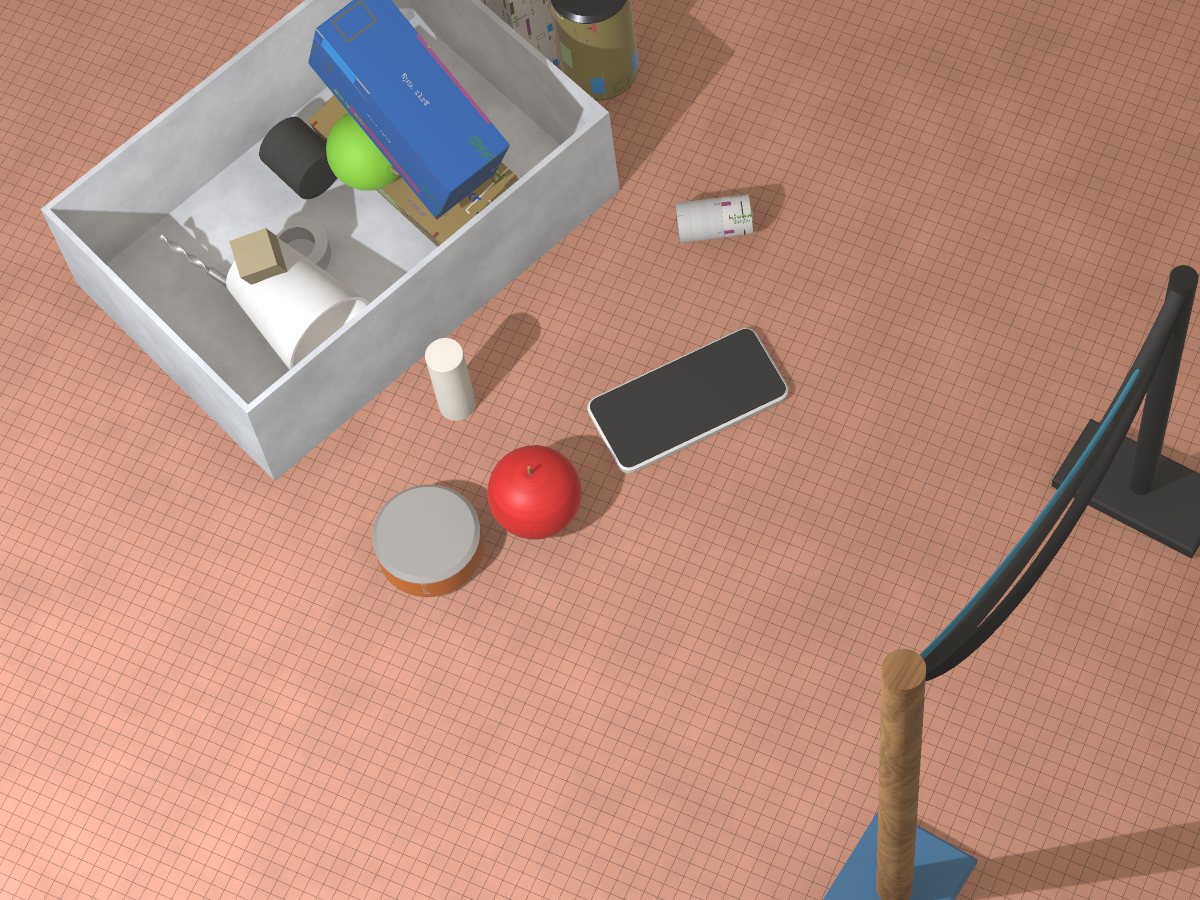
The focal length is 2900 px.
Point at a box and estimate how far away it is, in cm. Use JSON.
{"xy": [407, 102], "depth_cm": 224.1}
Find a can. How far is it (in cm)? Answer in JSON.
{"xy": [428, 540], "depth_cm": 225.3}
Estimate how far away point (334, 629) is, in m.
2.264
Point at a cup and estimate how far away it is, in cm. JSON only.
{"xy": [296, 305], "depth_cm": 229.9}
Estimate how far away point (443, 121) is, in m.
2.244
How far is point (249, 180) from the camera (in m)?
2.451
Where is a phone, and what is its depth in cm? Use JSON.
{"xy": [687, 400], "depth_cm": 232.0}
